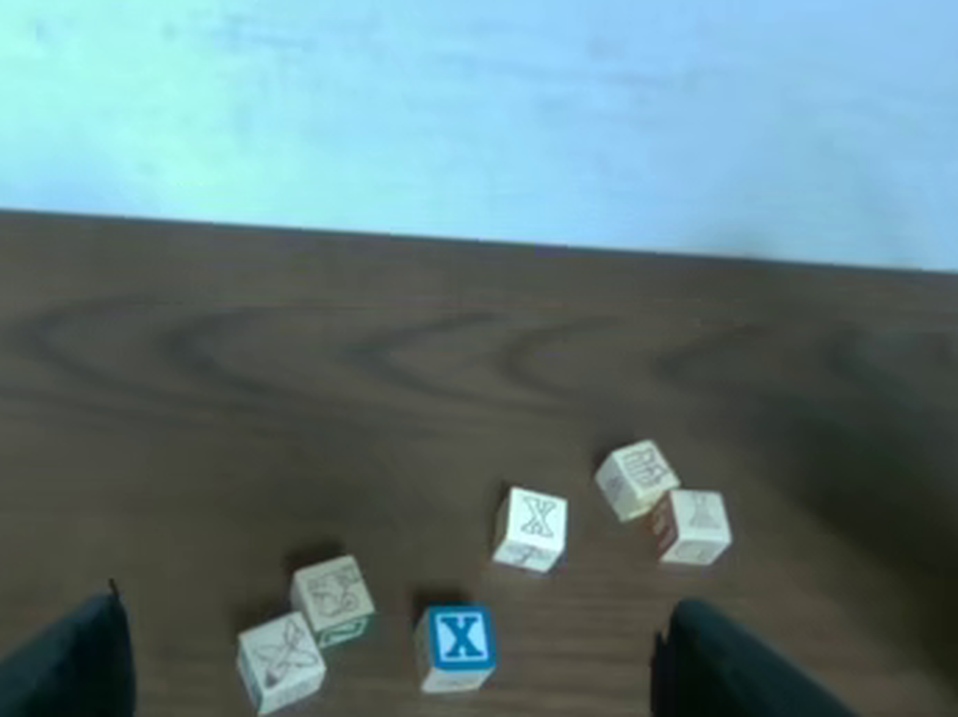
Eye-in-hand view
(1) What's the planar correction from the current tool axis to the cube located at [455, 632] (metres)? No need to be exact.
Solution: The sideways and vertical offset from the gripper's axis to the cube located at [455, 632] is 0.03 m to the right and 0.24 m down.
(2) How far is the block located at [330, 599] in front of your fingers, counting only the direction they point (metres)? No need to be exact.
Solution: Something like 0.25 m.
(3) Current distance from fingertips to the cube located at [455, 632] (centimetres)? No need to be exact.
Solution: Around 34 cm, I'd say.
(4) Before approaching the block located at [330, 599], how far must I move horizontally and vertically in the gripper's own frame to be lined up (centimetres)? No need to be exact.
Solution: Move 3 cm to the left and 22 cm down.
